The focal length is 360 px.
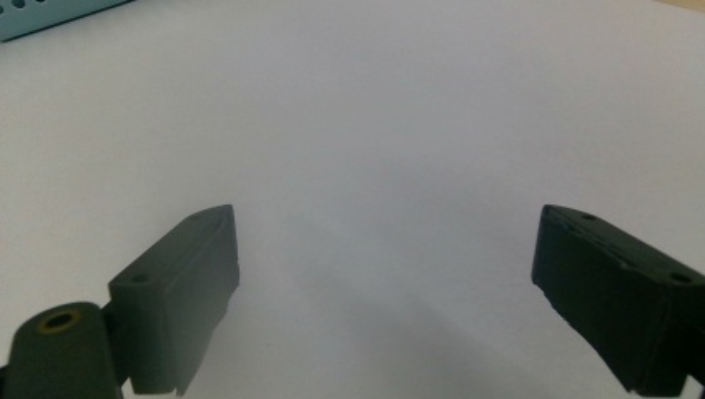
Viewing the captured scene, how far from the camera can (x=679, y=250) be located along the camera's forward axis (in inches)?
6.08

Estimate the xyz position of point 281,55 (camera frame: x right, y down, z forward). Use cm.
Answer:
(-5.1, -10.5, 26.4)

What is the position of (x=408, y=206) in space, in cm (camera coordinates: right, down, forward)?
(2.7, 0.4, 17.3)

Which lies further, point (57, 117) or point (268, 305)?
point (57, 117)

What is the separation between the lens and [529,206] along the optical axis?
0.561 ft

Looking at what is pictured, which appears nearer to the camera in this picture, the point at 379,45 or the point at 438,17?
the point at 379,45

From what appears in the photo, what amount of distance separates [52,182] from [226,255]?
0.165 m

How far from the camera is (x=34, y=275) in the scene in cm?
15.7

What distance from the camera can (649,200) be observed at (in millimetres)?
171

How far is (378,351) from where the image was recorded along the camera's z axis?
132mm

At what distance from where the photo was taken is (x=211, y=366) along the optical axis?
131 mm

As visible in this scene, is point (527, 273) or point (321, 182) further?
point (321, 182)

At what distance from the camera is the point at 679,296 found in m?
0.061

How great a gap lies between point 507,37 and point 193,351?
0.290m

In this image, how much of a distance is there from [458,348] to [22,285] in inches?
7.19

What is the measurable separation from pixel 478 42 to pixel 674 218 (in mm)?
170

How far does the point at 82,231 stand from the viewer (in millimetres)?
170

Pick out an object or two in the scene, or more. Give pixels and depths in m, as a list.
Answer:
- white worktop [399,125]: 0.210 m
